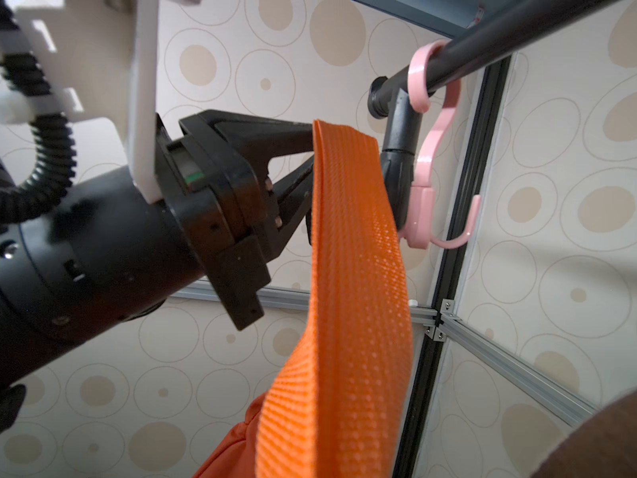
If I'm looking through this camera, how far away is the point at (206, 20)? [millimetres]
Its depth is about 417 mm.
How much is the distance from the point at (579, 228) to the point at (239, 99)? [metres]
roughly 0.546 m
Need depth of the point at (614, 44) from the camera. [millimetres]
Around 379 mm.
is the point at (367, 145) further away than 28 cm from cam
No.
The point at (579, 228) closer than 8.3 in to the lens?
No.
